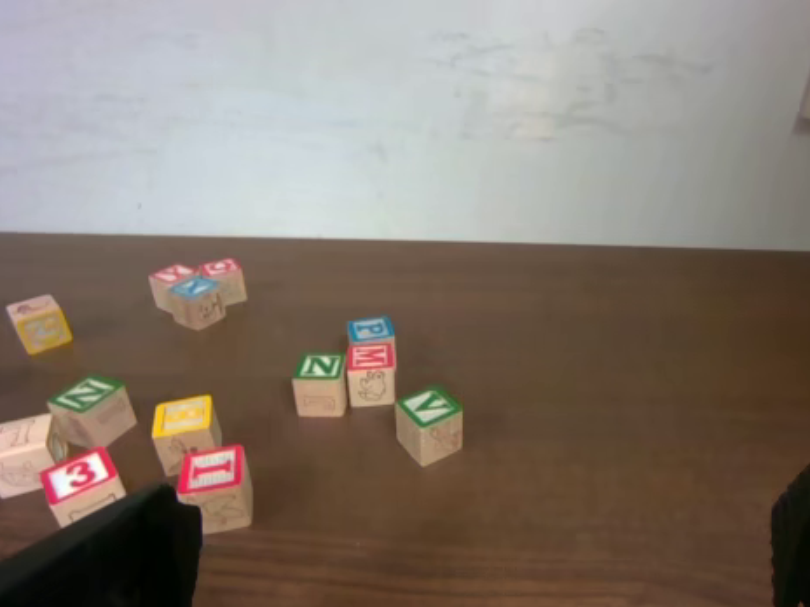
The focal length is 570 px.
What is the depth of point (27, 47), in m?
0.535
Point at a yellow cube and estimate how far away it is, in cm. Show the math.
Pixel: (39, 321)
Opposite edges: (29, 299), (51, 348)
Apparent span = sqrt((51 - 29)**2 + (348 - 299)**2) = 54 px
Real span ~ 4.1 cm
Distance = focal length * real span / apparent span = 570 * 4.1 / 54 = 43.3 cm
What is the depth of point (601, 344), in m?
0.456
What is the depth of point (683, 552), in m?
0.287
